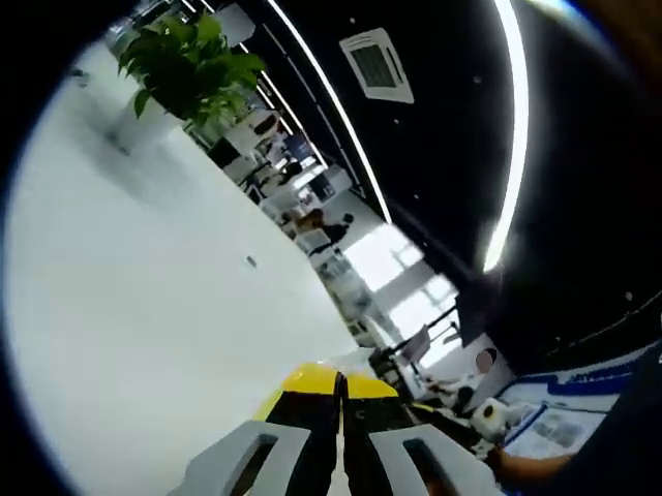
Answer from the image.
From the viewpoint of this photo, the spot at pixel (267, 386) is 1.0 feet away.
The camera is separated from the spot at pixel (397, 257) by 17.1 feet.
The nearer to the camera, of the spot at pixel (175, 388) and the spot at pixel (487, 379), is the spot at pixel (175, 388).
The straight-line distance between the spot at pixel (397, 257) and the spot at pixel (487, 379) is 11.5 feet.
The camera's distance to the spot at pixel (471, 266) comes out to 12.2 feet.
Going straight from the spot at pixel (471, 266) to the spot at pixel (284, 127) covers 19.7 feet.
